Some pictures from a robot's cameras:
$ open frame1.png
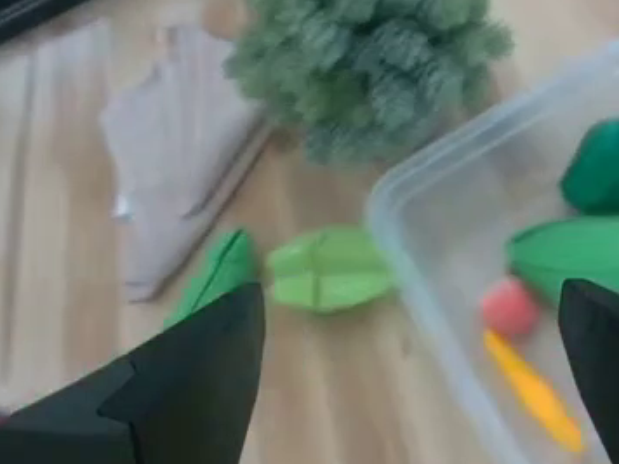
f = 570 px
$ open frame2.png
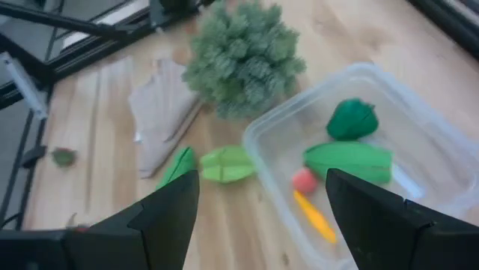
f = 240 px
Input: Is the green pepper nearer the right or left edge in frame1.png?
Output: right
